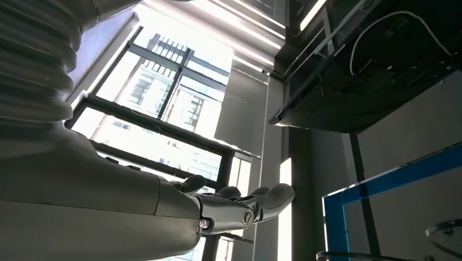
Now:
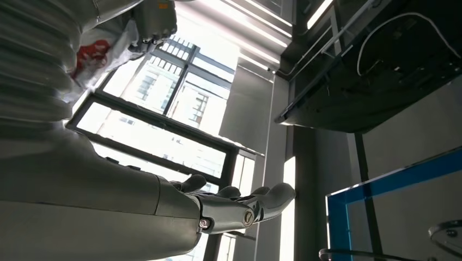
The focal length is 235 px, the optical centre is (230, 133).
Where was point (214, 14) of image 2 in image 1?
[208, 17]
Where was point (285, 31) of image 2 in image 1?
[279, 33]
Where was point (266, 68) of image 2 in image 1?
[260, 70]
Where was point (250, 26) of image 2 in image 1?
[244, 29]
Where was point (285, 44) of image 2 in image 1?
[279, 46]
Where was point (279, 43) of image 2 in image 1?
[272, 45]
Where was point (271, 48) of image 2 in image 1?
[265, 50]
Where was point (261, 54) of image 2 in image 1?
[255, 56]
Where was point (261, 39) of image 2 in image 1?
[255, 42]
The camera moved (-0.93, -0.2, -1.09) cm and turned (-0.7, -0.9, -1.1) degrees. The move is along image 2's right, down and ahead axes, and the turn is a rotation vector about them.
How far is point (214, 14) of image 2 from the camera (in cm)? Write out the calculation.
In image 1: (208, 17)
Lens distortion: small
Corrected for the turn = (208, 17) rotated by (0.7, 0.9, 1.1) degrees = (214, 13)
Parallax in y = 13 - 14 = -1 px, too small to triangulate
Estimated depth: about 244.2 cm
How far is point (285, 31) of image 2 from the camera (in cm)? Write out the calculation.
In image 1: (279, 33)
Lens distortion: small
Corrected for the turn = (279, 33) rotated by (0.7, 0.9, 1.1) degrees = (285, 30)
Parallax in y = 30 - 31 = -1 px, too small to triangulate
Estimated depth: about 282.3 cm
